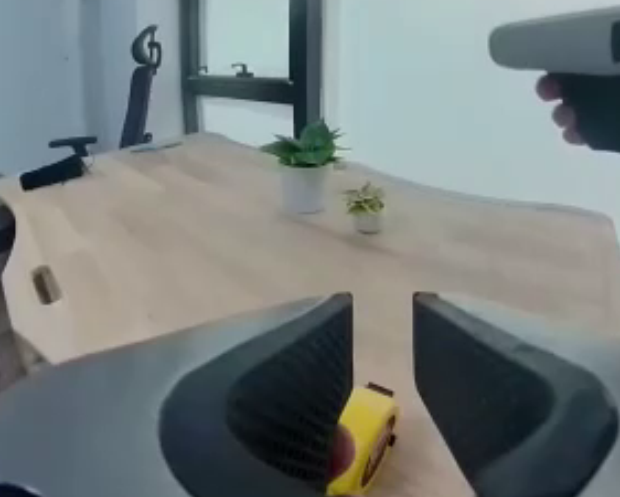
Operator: Compare the depth of the tape measure at pixel (365,440) and the spot at pixel (429,171); which is closer to the camera?
Robot: The tape measure at pixel (365,440)
Operator: The spot at pixel (605,328) and the spot at pixel (347,7): which one is nearer to the camera?
Robot: The spot at pixel (605,328)
Operator: Would the spot at pixel (175,294) be more than 1000 millimeters from the camera in this shot?
Robot: Nope
Operator: Measure how far the spot at pixel (605,328) and the tape measure at pixel (365,440) are from each other. (in mm) No need to be exact.
Robot: ~326 millimeters
Operator: What's the camera's distance to the spot at pixel (298,168)? (in mm) No need to be exact.
Robot: ~584 millimeters
Operator: Which object has the greater depth, the spot at pixel (618,122) or the spot at pixel (588,25)?
Robot: The spot at pixel (618,122)
